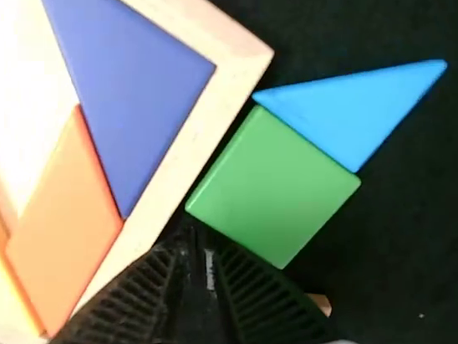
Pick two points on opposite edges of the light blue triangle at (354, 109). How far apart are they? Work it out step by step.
Actual span ≈ 2.4 cm
Edge pixels: (348, 75), (364, 162)
Apparent span = √((364 - 348)² + (162 - 75)²) = 88 px
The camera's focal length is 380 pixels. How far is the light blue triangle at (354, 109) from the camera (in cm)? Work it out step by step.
Distance from the camera = focal length × actual span / apparent span = 380 × 2.4 / 88 = 10.4 cm
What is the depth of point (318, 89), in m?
0.100
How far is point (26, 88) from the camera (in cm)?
10.3
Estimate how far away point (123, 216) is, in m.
0.113
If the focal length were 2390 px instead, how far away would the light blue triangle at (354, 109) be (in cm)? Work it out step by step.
Distance from the camera = focal length × actual span / apparent span = 2390 × 2.4 / 88 = 65.2 cm
